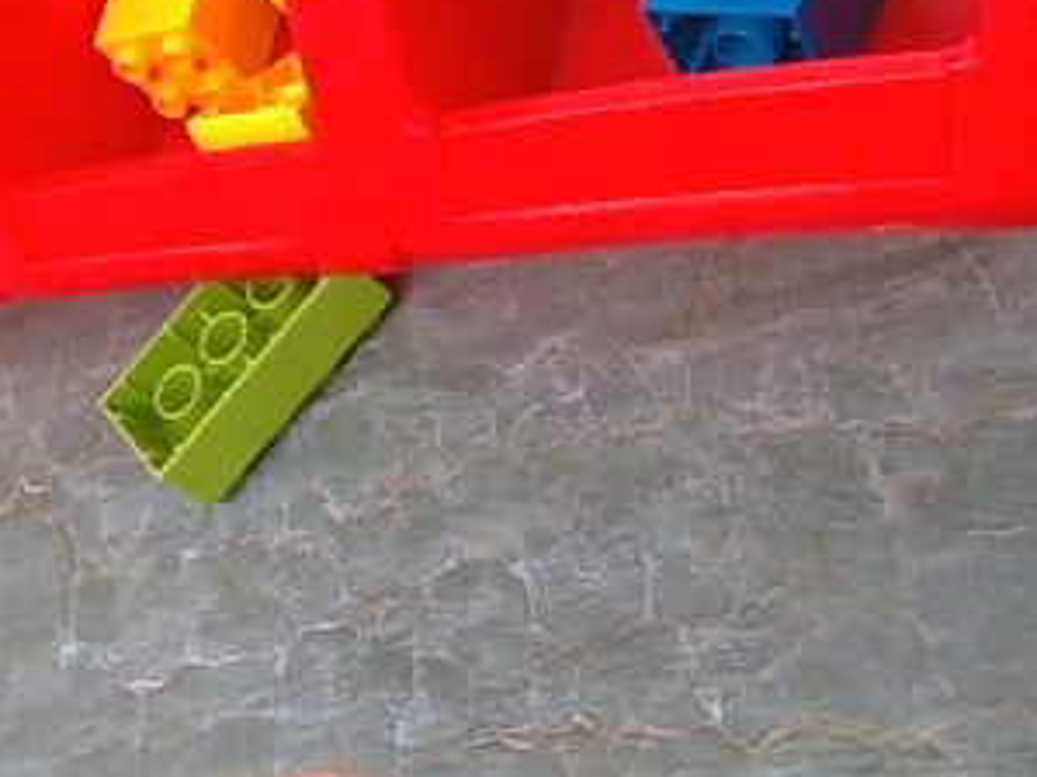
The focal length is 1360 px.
For the log: distance between the green lego at <241, 355> and the blue lego at <719, 22>? (in cm)
=> 12.0
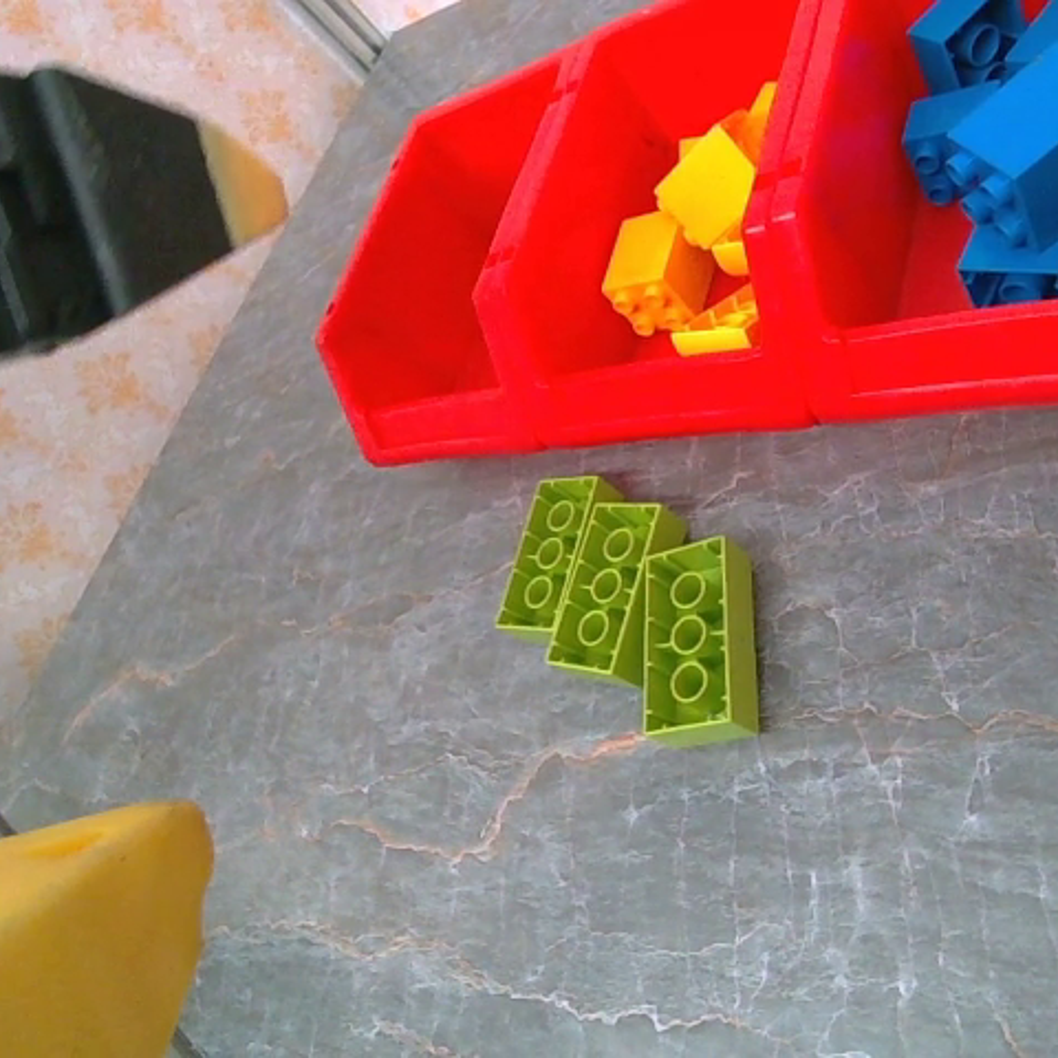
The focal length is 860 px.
For the log: distance between the green lego at <704, 682> and the blue lego at <1045, 153>? (in cm)
=> 17.8
